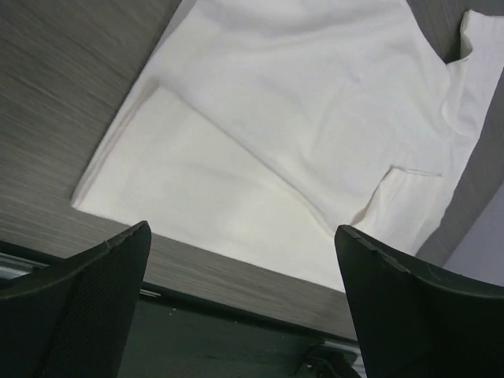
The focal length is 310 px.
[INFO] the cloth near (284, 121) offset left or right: 40mm right
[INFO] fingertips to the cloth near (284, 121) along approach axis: 190mm
